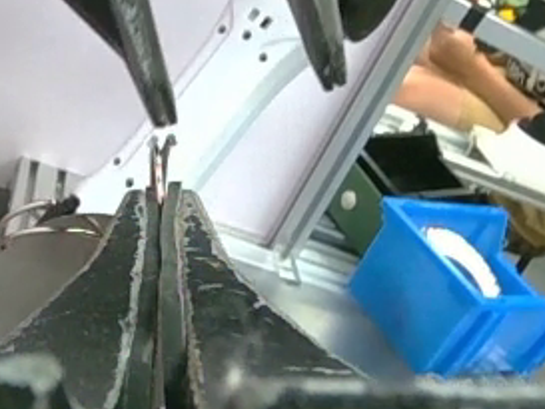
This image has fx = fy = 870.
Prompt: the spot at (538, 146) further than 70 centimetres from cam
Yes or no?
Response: yes

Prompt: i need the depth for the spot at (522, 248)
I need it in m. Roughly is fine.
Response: Looks like 1.61 metres.

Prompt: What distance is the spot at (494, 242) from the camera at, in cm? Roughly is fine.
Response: Roughly 103 centimetres.

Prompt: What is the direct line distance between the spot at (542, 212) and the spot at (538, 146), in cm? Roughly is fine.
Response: Straight line: 12 centimetres.

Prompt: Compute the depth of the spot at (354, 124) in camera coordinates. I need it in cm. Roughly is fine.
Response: 87 centimetres or so.

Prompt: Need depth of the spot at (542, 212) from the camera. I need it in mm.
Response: It's 1568 millimetres away.

